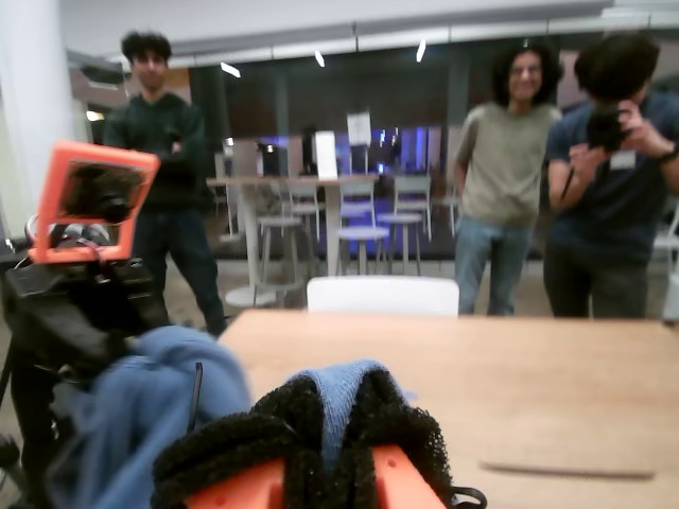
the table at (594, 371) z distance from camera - 68.2 cm
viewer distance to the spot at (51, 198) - 18.1 cm
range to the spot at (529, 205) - 156.0 cm
